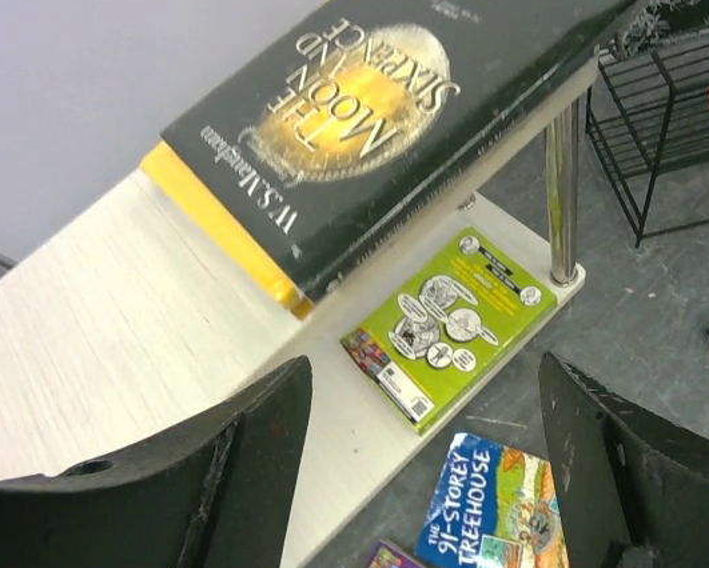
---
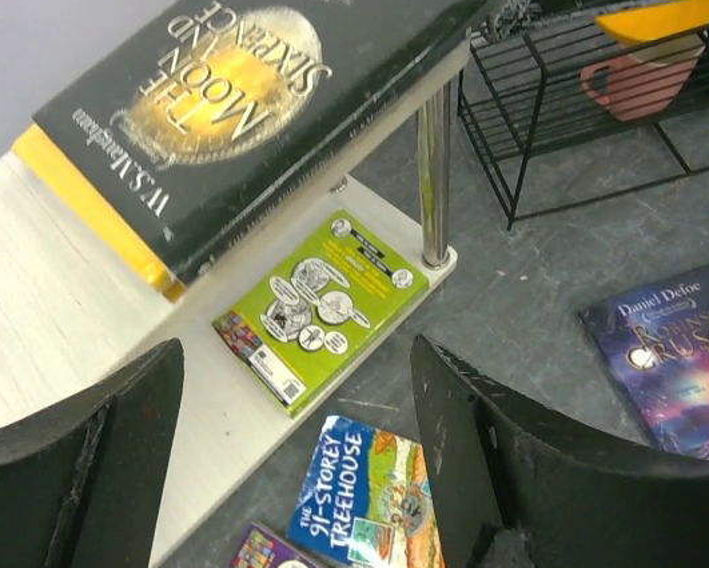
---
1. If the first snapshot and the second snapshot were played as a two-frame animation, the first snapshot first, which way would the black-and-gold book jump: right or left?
left
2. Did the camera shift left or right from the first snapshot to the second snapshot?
right
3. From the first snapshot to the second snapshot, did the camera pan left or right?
right
